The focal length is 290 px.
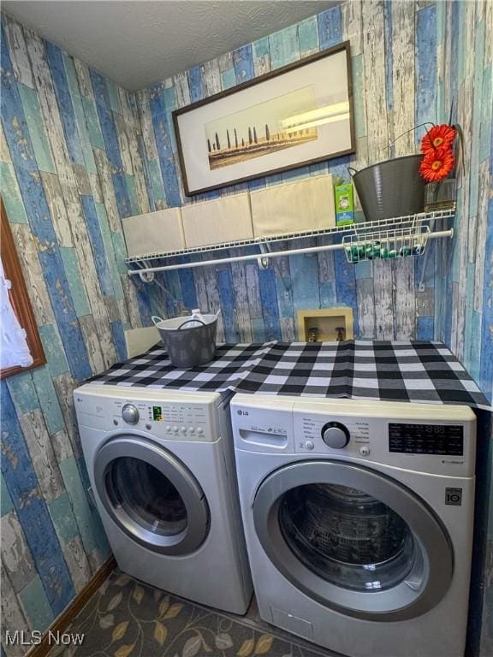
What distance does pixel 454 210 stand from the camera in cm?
103

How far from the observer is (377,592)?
93 cm

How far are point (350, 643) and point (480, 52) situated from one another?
183cm

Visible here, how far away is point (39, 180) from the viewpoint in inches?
47.3

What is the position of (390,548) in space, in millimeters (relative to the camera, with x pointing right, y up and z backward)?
(479, -732, -974)

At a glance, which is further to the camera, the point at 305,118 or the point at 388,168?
the point at 305,118

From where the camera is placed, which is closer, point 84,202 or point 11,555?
point 11,555

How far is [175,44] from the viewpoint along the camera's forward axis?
1.31 m

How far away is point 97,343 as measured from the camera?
1.43m

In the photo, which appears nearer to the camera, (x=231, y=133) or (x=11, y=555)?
(x=11, y=555)

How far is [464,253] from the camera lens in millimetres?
974

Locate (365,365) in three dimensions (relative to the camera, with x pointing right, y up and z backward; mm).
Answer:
(458, -144, -1133)

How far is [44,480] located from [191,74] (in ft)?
6.55

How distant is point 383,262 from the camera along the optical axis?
4.42ft

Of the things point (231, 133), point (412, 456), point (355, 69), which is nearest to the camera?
point (412, 456)

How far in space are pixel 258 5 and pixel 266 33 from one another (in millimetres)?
157

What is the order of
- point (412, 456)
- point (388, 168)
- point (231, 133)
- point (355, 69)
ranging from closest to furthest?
1. point (412, 456)
2. point (388, 168)
3. point (355, 69)
4. point (231, 133)

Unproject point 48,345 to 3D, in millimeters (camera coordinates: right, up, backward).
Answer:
(-823, -69, -1218)

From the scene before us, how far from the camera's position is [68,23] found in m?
1.16

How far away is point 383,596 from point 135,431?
97cm

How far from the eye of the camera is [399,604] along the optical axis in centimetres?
88

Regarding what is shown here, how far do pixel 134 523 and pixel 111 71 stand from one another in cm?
213

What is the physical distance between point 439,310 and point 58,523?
73.7 inches
